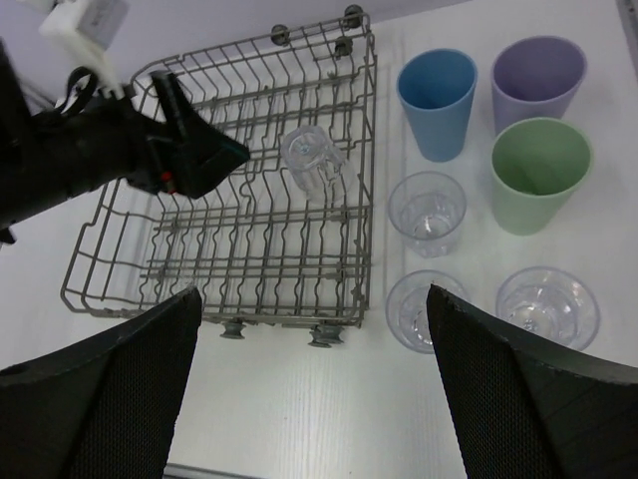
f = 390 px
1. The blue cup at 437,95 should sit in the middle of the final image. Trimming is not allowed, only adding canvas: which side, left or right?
right
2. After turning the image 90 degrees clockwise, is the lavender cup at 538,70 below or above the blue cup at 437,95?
below
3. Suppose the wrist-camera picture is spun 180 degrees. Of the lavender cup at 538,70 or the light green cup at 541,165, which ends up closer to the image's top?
the light green cup
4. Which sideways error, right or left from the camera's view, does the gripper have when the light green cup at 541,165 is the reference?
left
